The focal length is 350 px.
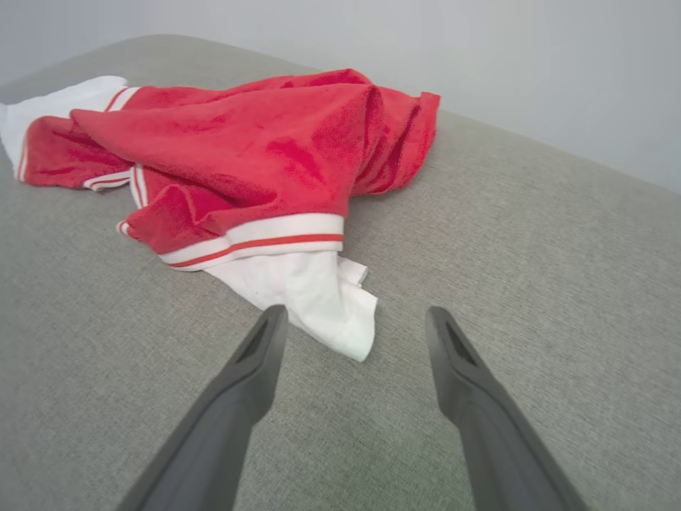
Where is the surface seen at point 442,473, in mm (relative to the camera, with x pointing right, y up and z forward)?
(47, -102, 161)

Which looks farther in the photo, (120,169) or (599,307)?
(120,169)

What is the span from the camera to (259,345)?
0.089 metres

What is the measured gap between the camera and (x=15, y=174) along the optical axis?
0.980ft

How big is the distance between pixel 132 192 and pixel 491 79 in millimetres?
509

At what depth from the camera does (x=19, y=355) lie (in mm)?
212

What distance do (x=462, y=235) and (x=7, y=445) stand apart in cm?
29.5

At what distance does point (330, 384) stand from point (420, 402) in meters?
0.048

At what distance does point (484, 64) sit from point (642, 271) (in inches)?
16.02

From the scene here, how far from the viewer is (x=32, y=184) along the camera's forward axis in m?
0.299

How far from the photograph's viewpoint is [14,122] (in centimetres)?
34.2

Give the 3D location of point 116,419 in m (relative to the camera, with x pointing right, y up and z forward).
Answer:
(-0.118, -0.087, 0.185)

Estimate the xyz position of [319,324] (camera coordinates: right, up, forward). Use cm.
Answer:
(-1.0, -3.5, 17.7)

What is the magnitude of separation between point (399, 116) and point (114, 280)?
0.230m

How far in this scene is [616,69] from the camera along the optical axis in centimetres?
42.6

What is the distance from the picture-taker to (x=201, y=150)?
0.220 m

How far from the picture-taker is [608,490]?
0.500 feet

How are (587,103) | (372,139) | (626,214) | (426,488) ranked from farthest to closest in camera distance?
(587,103), (626,214), (372,139), (426,488)

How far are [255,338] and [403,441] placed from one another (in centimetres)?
11.7

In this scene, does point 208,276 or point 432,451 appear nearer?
point 432,451

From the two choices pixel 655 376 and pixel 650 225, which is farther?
pixel 650 225

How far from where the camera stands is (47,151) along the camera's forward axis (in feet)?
0.955

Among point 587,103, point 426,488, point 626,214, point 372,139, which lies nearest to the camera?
point 426,488
